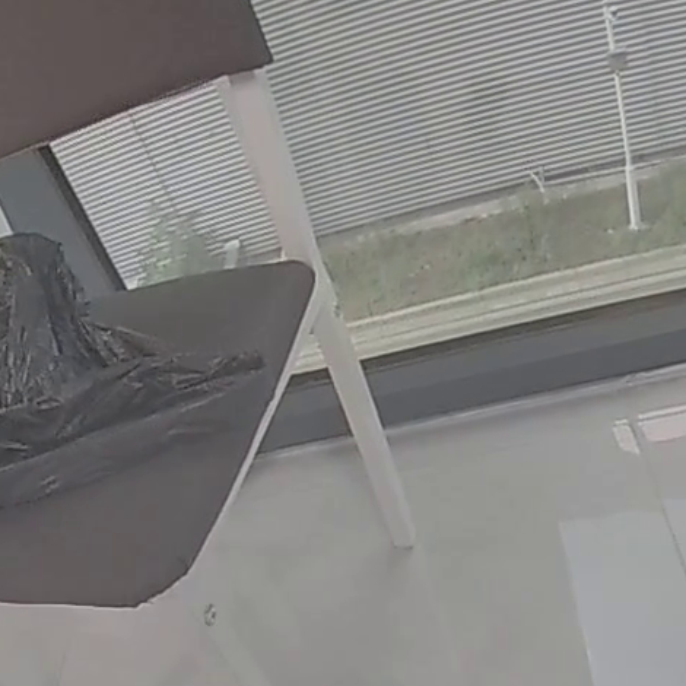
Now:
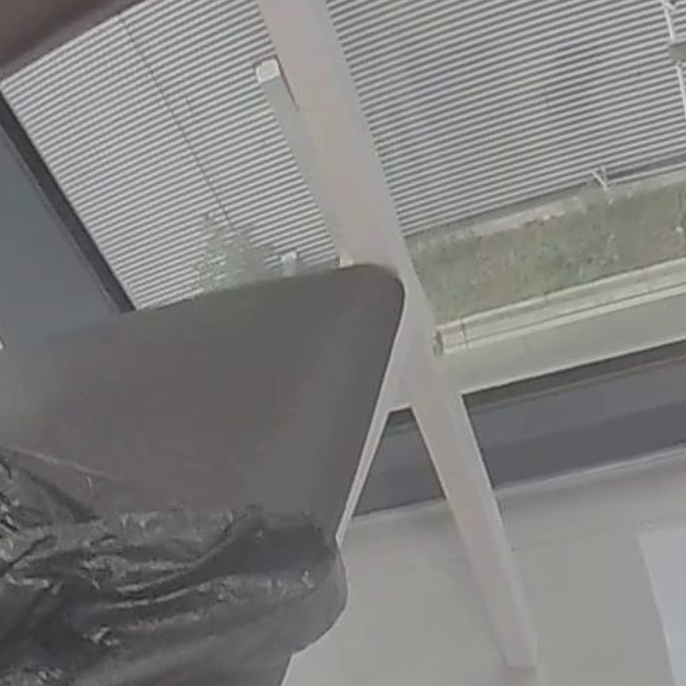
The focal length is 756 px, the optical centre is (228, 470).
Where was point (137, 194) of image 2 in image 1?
[130, 204]
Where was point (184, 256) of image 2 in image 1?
[163, 250]
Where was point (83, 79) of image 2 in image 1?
hidden
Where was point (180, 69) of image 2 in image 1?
[166, 116]
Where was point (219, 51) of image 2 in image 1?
[195, 105]
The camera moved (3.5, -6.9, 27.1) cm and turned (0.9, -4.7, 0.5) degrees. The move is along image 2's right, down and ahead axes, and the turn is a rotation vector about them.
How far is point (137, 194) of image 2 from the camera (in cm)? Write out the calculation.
Same point in image 1: (130, 204)
Lens distortion: too large to triangulate
Depth by eye ≈ 71.0 cm
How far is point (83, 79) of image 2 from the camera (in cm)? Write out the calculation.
Same point in image 1: hidden, so can't triangulate
Depth by eye ≈ 63.9 cm
